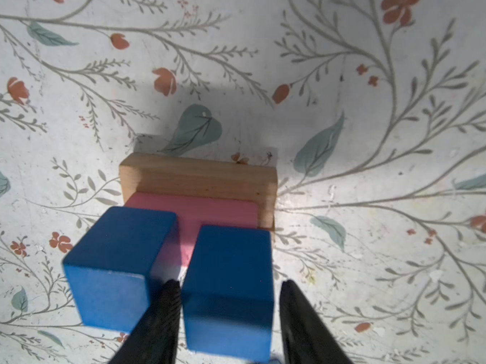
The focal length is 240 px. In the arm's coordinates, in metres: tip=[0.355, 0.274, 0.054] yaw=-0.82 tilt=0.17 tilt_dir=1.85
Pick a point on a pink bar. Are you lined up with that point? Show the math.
Pink bar: at (196, 212)
Spot straight below the gripper: (228, 293)
Offset right in the picture ≈ -0.016 m
Offset up in the picture ≈ 0.022 m
Picture right, in the arm's axes = (cos(yaw), sin(yaw)) = (cos(-0.82), sin(-0.82)) = (0.682, -0.731)
Picture up, in the arm's axes = (-sin(yaw), cos(yaw)) = (0.731, 0.682)
Move = offset right × picture right + offset up × picture up = -0.016 × (0.682, -0.731) + 0.022 × (0.731, 0.682) = (0.005, 0.027) m
Target = tip + move = (0.355, 0.274) + (0.005, 0.027) = (0.360, 0.301) m
Distance to move = √(0.005² + 0.027²) = 0.027 m
Lined up (within 0.02 m)? 0.027 ≥ 0.02, so no
